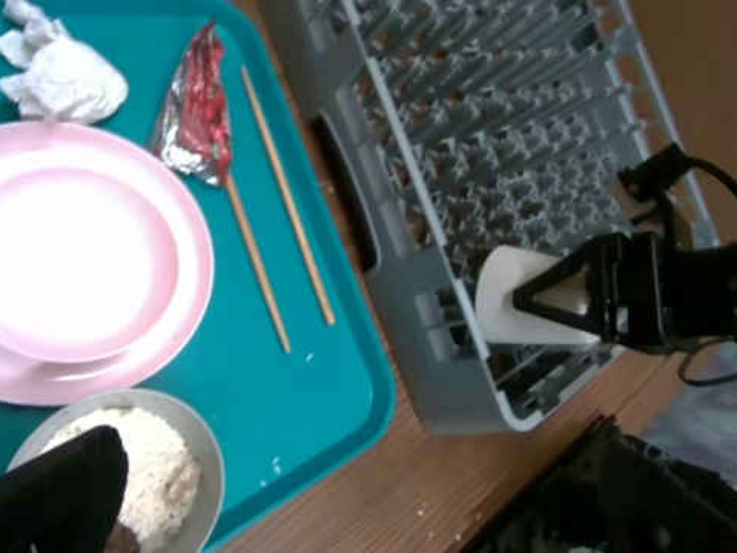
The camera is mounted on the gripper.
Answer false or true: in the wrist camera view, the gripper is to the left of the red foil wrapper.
False
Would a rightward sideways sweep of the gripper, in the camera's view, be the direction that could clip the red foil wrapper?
No
